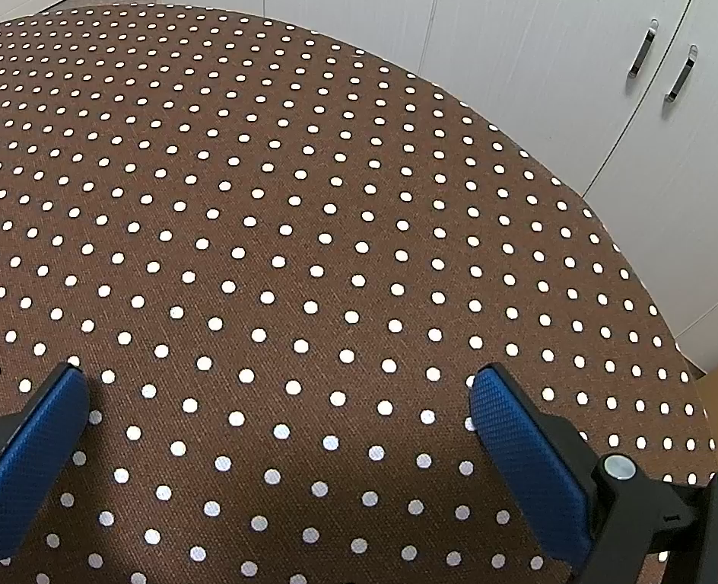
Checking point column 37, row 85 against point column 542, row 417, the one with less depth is point column 542, row 417.
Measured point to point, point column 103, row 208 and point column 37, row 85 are 9.3cm apart.
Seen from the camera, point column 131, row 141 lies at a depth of 15.0cm.
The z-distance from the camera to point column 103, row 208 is 13.5cm.
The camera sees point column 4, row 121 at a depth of 14.7cm.
